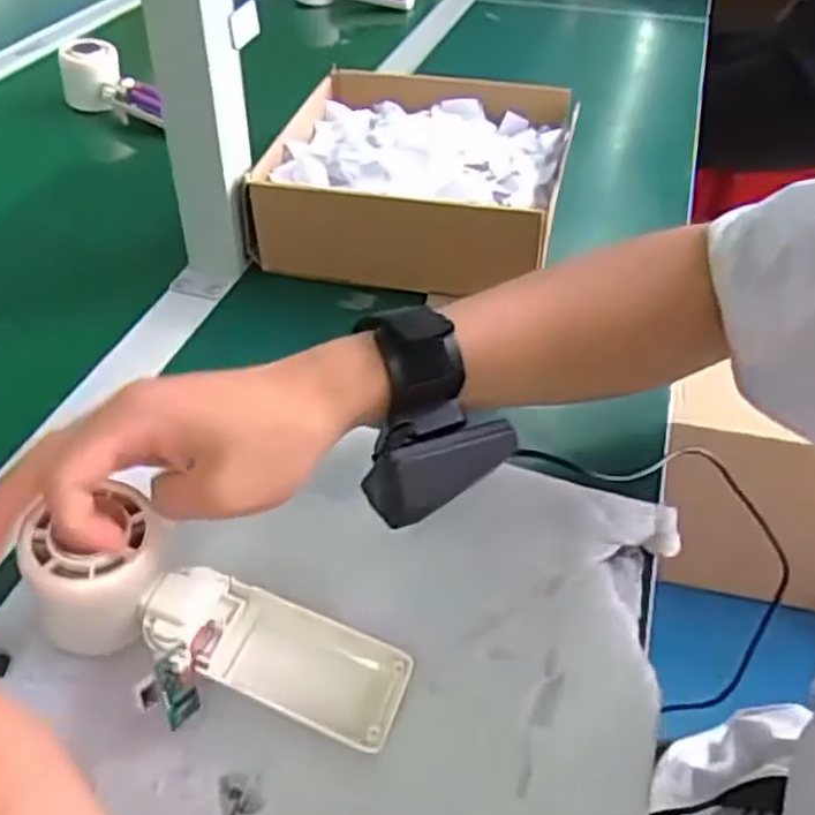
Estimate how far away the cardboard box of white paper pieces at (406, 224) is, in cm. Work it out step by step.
Edge pixels: (245, 184), (559, 184)
Physical size ≈ 23.7 cm
Size in pixels = 559 - 245 = 314 px
Focal length ≈ 790 px
Distance = focal length × physical size / size in pixels = 790 × 23.7 / 314 = 59.6 cm
